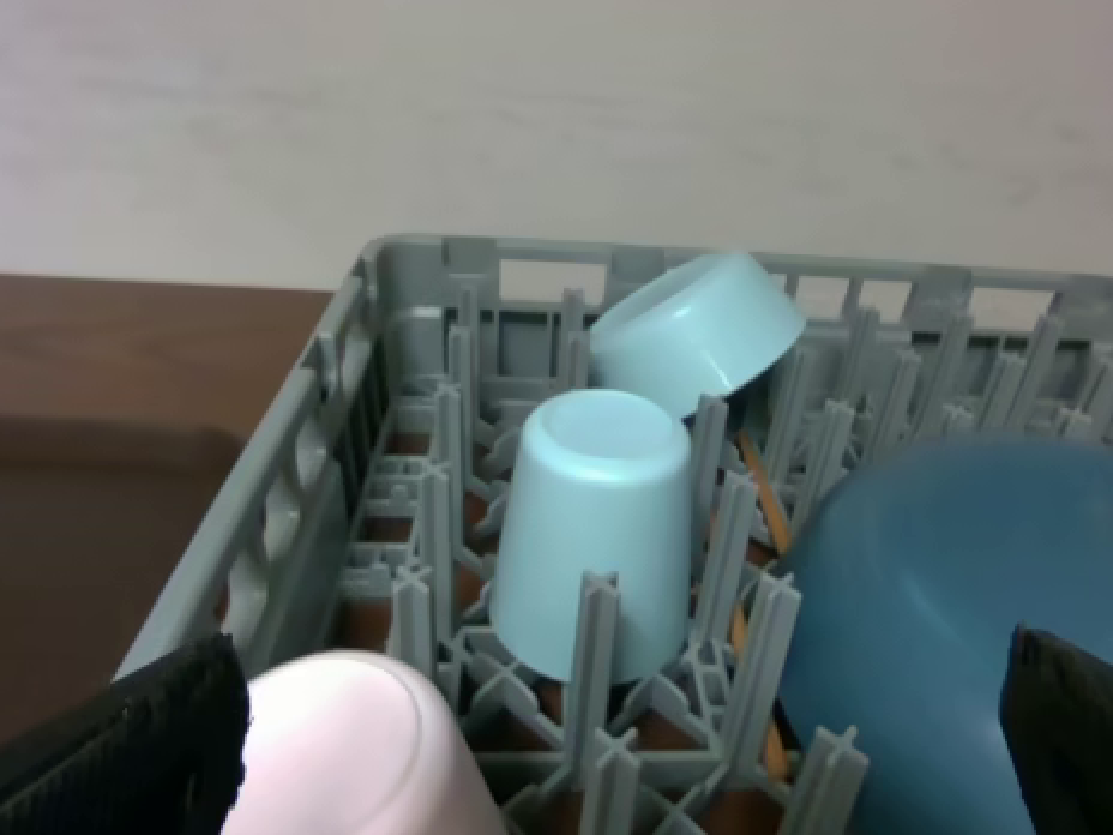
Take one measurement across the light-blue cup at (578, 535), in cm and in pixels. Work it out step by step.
Actual size ≈ 6.3 cm
Edge pixels: (502, 535), (689, 535)
Apparent size = 689 - 502 = 187 px
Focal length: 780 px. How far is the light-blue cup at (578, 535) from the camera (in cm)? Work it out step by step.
Depth = focal length × actual size / apparent size = 780 × 6.3 / 187 = 26.3 cm
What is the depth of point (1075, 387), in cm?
50.2
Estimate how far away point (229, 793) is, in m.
0.098
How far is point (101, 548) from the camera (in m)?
0.340
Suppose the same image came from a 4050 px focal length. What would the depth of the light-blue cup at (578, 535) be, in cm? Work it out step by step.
Depth = focal length × actual size / apparent size = 4050 × 6.3 / 187 = 136.4 cm
